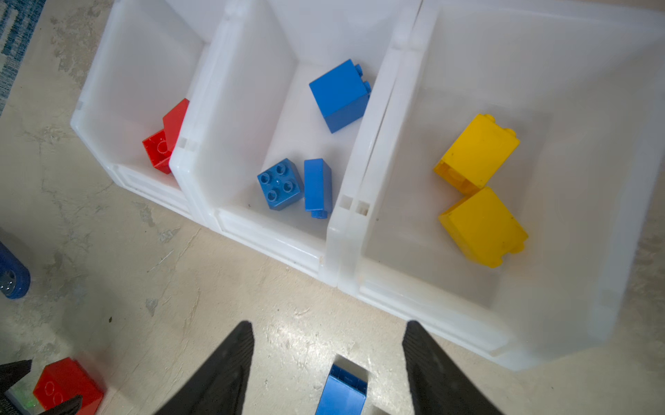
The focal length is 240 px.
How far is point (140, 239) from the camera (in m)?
0.264
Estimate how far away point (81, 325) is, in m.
0.270
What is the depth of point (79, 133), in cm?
19.6
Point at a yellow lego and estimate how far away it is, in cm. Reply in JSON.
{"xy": [479, 222], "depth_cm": 15.4}
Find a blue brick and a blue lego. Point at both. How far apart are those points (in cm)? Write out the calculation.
Blue brick: pixel (317, 170), depth ≈ 18.8 cm
Blue lego: pixel (340, 91), depth ≈ 18.8 cm
Gap across the image ≈ 6.2 cm
Depth gap = 18.8 - 18.8 = 0.0 cm
Total distance = √(gap across the image² + depth gap²) = √(6.2² + 0.0²) = 6.2 cm
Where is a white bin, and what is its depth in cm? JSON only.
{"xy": [557, 66], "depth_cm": 13.7}
